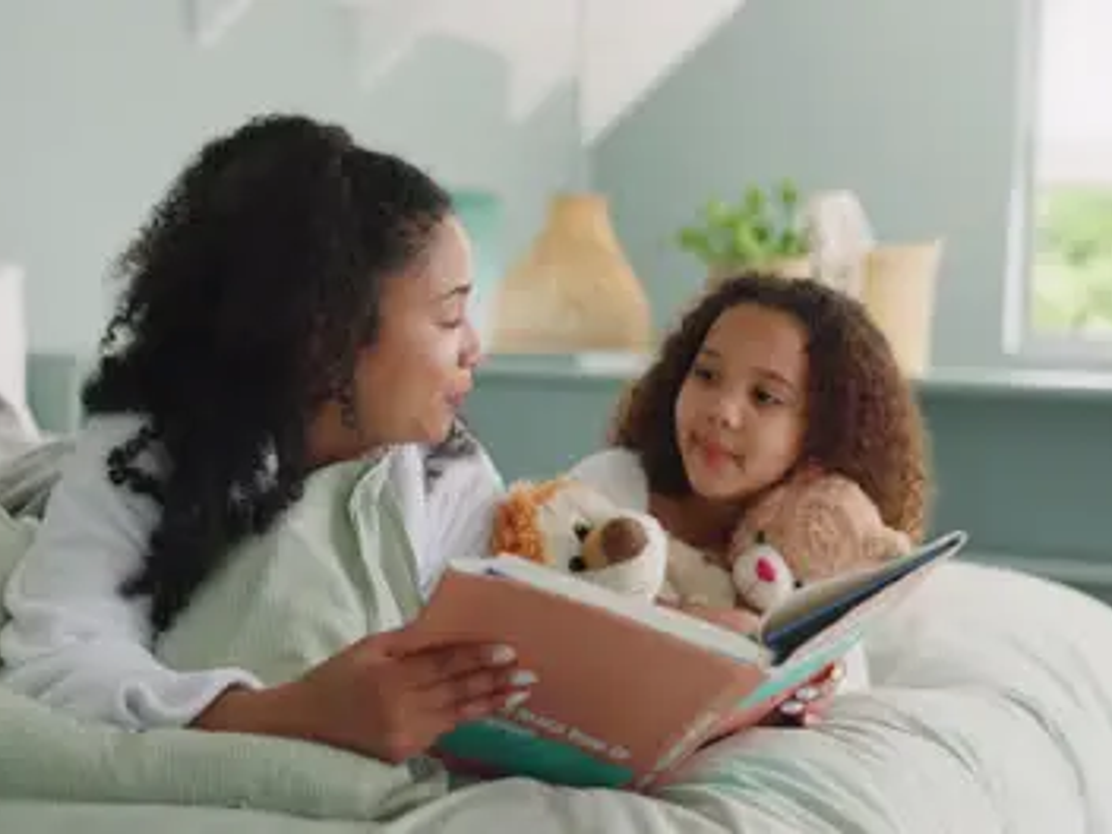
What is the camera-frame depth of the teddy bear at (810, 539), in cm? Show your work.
Opposite edges: (740, 599), (903, 531)
Actual span across the view ≈ 15.1 cm
Span in the image = √((903 − 740)² + (599 − 531)²) = 177 px
Focal length ≈ 1770 px
Distance = focal length × actual span ÷ span in the image = 1770 × 15.1 ÷ 177 = 151.0 cm
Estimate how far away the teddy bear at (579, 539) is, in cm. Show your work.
Opposite edges: (497, 507), (667, 560)
Actual span across the view ≈ 13.9 cm
Span in the image = √((667 − 497)² + (560 − 507)²) = 178 px
Distance = focal length × actual span ÷ span in the image = 1770 × 13.9 ÷ 178 = 138.2 cm
